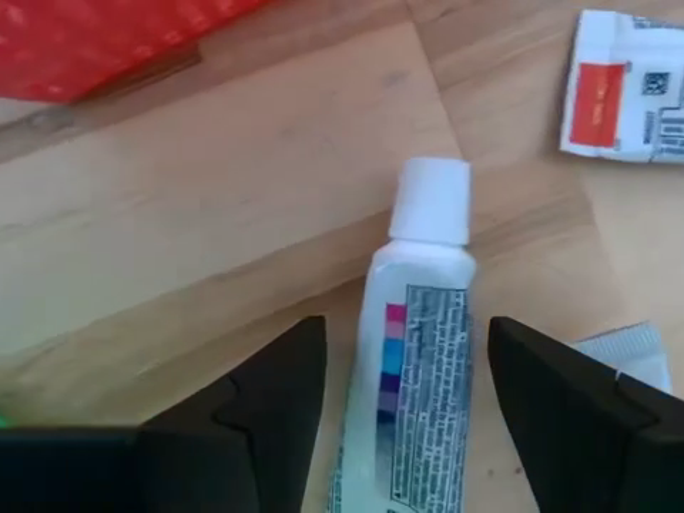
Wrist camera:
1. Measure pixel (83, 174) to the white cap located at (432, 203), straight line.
8.6 cm
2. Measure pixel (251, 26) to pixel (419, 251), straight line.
6.9 cm
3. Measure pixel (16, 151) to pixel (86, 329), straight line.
4.7 cm
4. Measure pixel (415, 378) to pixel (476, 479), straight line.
4.2 cm
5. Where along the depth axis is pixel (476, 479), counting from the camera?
11.7 cm
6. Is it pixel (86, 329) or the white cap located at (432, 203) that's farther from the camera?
pixel (86, 329)
